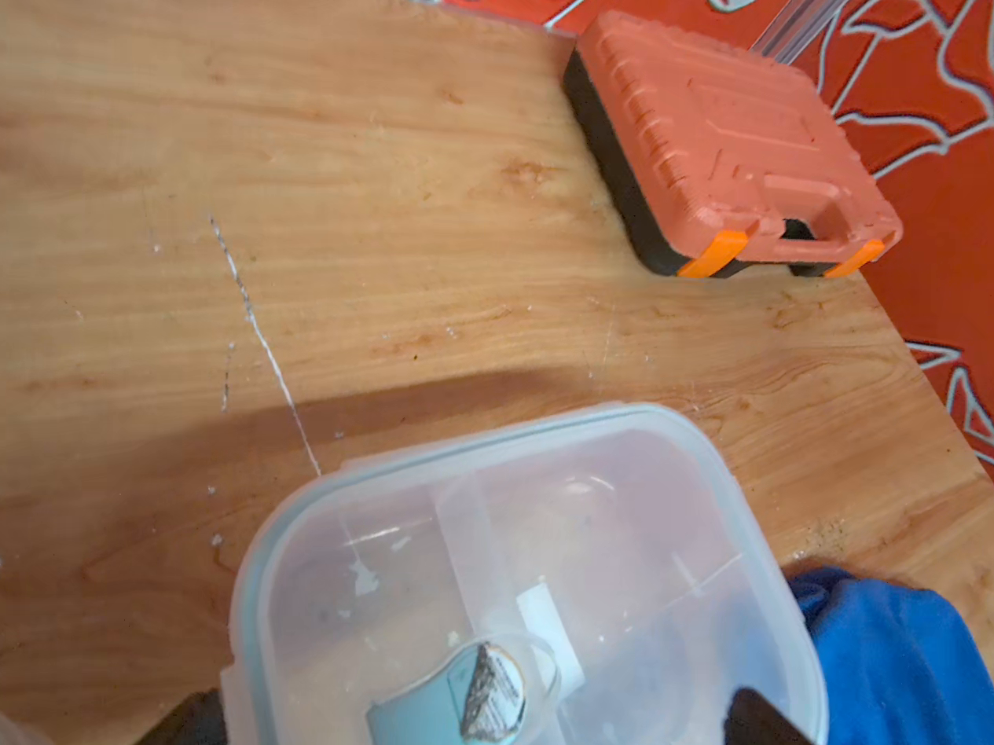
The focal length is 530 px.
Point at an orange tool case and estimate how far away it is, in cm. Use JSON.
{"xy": [739, 180], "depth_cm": 36.2}
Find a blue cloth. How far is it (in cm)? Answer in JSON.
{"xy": [922, 739], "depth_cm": 25.5}
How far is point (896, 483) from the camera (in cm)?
39.3
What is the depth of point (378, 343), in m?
0.261
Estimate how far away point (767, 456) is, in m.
0.346
